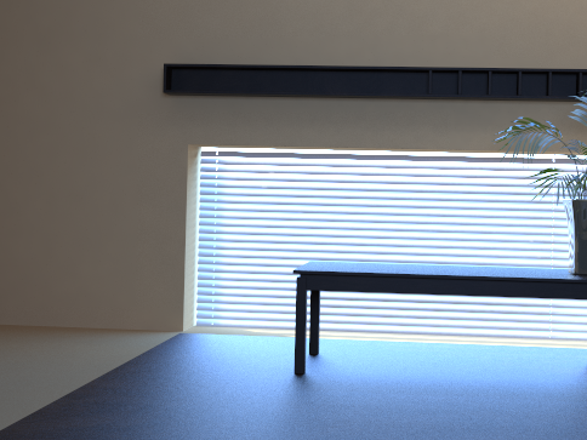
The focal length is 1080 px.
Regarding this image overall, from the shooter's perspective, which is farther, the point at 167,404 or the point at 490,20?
the point at 490,20

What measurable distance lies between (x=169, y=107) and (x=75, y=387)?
2.91m

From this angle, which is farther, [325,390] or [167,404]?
[325,390]

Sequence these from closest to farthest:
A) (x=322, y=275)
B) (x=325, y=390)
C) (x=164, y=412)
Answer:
(x=164, y=412) < (x=325, y=390) < (x=322, y=275)

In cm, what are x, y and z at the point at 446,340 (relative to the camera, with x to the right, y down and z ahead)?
(113, 88, 792)

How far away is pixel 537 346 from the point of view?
7693mm

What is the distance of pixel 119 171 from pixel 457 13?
2.78 metres

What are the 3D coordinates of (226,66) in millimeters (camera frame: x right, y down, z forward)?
(-488, -1120, 7792)

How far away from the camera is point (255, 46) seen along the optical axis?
26.1ft

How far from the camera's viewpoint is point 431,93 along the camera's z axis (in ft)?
25.0

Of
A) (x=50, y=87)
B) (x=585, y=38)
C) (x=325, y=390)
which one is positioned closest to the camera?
(x=325, y=390)

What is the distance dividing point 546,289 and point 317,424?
187cm

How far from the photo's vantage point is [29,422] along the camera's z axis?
486 centimetres

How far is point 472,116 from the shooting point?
7.78 meters

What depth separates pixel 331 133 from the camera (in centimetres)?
791

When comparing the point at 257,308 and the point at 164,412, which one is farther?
the point at 257,308

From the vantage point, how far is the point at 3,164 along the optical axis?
8.23m

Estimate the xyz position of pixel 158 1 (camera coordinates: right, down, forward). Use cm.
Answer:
(-101, -164, 805)

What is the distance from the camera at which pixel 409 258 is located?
8220 millimetres

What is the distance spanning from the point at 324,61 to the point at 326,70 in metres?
0.10

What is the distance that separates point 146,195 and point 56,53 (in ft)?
4.21

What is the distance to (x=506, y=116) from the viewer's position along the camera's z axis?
25.4 ft

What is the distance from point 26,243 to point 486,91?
11.9ft
